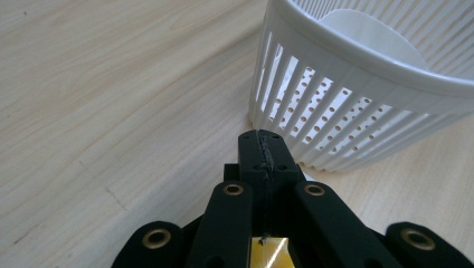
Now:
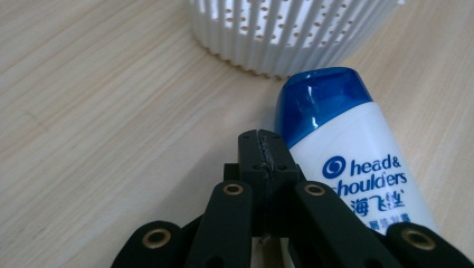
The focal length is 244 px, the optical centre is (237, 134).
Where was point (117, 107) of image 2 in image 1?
[184, 188]
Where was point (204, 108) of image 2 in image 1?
hidden
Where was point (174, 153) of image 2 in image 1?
hidden
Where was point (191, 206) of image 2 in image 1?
out of view
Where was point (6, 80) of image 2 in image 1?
[89, 155]
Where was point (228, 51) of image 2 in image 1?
hidden
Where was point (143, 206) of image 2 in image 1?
out of view
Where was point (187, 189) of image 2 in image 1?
out of view
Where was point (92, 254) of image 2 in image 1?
out of view
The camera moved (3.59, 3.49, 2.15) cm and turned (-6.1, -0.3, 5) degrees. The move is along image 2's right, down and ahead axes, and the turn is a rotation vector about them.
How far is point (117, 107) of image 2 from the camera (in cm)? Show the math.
Match in image 1: (184, 188)
Lens distortion: small
Without the rotation = (184, 188) rotated by (6.1, 0.3, -5) degrees = (190, 166)
Shift in x = 190 − 117 = 73 px
Pixels from centre = 190 − 237 = -47 px
Depth = (focal length × move right − pixels from centre × move ahead) / shift = (244 × 3.59 − (-47) × 2.15) / 73 = (875.96 − (-101.05)) / 73 = 977.01 / 73 = 13.4 cm
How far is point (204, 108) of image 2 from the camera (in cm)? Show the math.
Match in image 1: hidden, so can't triangulate
Estimated depth ≈ 13.6 cm
